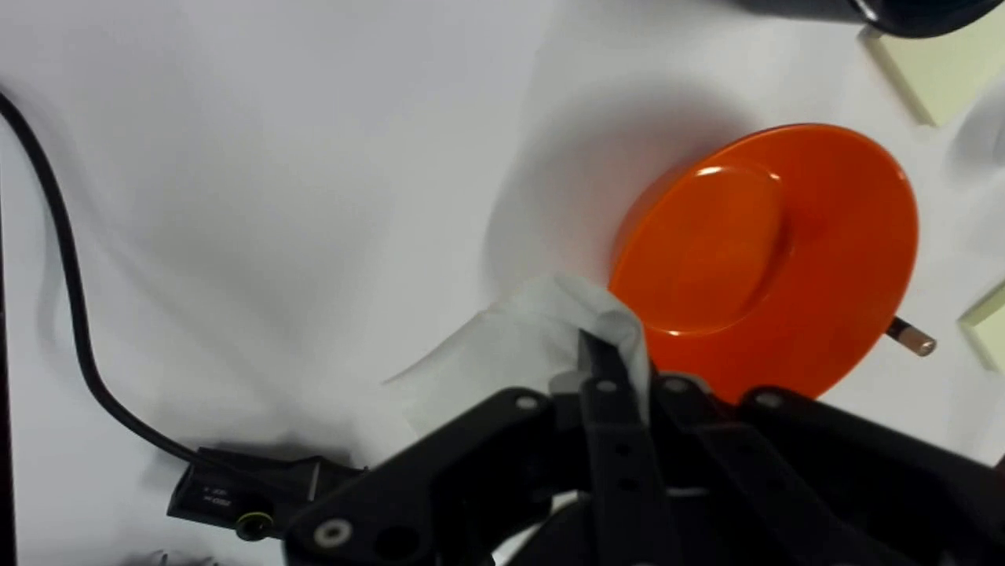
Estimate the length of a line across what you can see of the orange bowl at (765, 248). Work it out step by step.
Real span ≈ 14.8 cm
Edges: (711, 155), (843, 374)
Apparent span = √((843 - 711)² + (374 - 155)²) = 256 px
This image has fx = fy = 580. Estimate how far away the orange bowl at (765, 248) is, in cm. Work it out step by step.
Depth = focal length × real span / apparent span = 580 × 14.8 / 256 = 33.5 cm
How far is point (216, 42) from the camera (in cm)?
25.9
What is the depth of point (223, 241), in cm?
30.2
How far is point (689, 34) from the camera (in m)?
0.30
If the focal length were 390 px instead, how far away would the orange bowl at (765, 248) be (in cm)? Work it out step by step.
Depth = focal length × real span / apparent span = 390 × 14.8 / 256 = 22.5 cm
